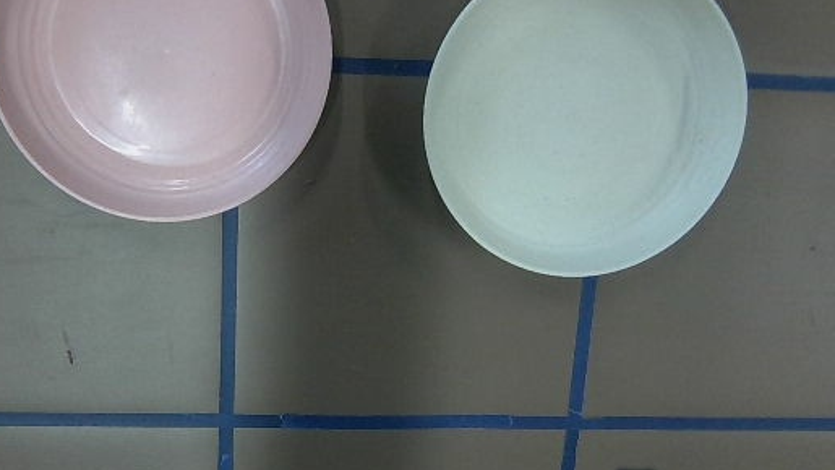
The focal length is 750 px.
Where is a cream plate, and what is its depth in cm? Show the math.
Pixel: (587, 109)
Edge pixels: (423, 111), (746, 111)
Span in pixels = 746 - 423 = 323 px
Physical span ≈ 20.1 cm
Depth = focal length × physical span / span in pixels = 750 × 20.1 / 323 = 46.7 cm
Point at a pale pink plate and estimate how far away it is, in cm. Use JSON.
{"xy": [158, 46], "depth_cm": 46.0}
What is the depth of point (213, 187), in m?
0.47
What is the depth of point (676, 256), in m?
0.51
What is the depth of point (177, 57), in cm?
46.2
